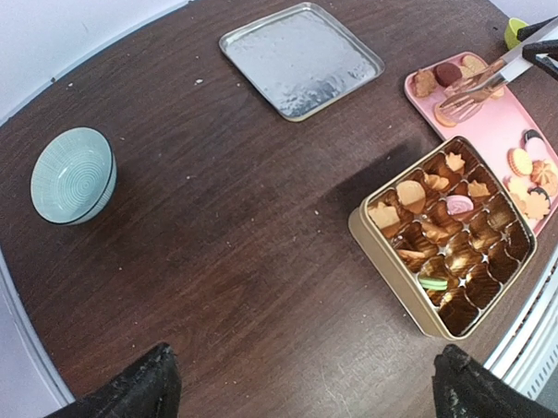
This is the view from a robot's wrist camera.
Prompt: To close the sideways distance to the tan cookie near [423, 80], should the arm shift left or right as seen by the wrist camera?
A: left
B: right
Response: B

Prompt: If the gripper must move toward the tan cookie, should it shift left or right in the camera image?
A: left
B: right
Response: B

